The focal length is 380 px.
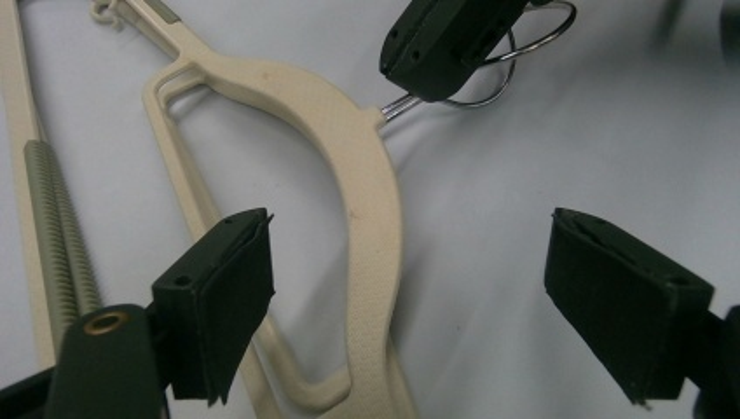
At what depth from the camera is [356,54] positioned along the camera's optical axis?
0.602 feet

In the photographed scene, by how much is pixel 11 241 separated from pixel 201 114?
3.41 inches

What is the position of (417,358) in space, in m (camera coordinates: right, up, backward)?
(0.015, -0.047, -0.119)

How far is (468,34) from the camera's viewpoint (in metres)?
0.108

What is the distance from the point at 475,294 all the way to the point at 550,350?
28 mm

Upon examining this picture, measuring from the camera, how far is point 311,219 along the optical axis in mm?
143

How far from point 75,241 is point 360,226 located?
109 millimetres

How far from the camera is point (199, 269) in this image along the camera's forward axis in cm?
7.1

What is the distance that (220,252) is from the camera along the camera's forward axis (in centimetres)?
7.6

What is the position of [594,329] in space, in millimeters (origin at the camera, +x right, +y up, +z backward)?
(45, -24, -76)

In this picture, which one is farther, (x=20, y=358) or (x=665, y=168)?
(x=665, y=168)

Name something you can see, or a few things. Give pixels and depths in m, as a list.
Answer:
- metal hook [533, 48]: 0.177 m

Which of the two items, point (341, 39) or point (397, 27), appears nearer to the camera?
point (397, 27)

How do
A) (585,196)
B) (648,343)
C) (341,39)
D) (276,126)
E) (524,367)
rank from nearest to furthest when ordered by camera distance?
(648,343) → (524,367) → (585,196) → (276,126) → (341,39)

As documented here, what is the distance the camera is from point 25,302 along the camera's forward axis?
0.133m

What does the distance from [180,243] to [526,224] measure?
0.128 metres

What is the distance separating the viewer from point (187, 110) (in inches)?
6.74

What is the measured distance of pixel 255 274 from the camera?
0.088m
